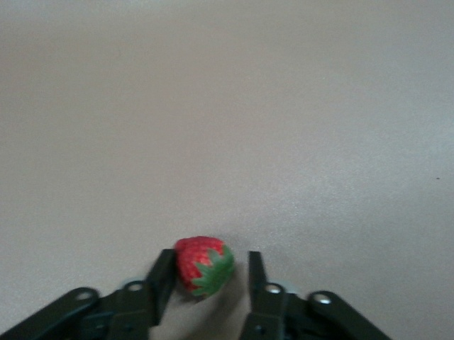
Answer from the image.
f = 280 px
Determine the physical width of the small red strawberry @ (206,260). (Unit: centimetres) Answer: 3.1
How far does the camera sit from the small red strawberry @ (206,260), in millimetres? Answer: 143
